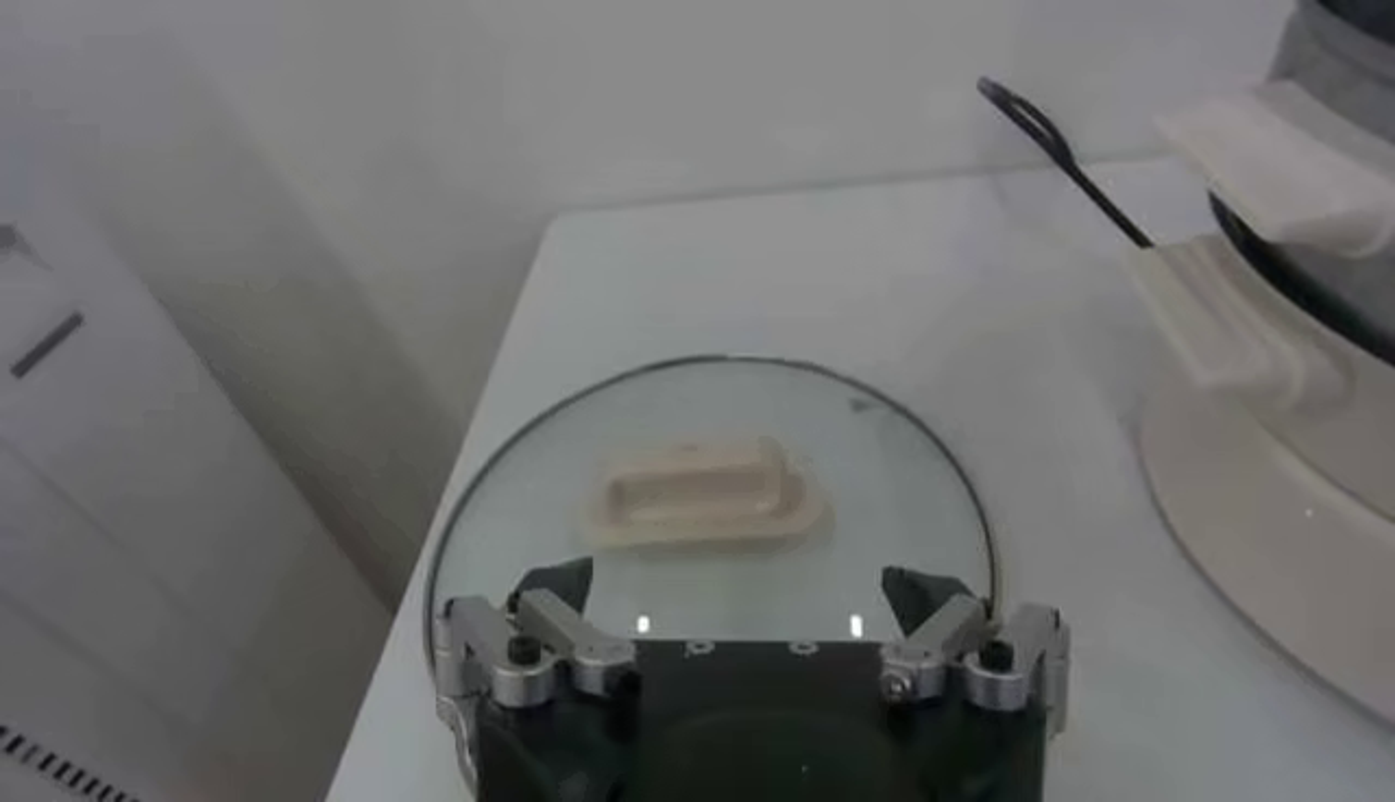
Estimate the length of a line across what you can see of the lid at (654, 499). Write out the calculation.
True size ~ 27.0 cm
Endpoints: (463, 499), (975, 499)
Size in the image = 975 - 463 = 512 px
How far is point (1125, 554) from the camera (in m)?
0.32
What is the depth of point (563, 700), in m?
0.14
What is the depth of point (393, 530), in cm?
91.8
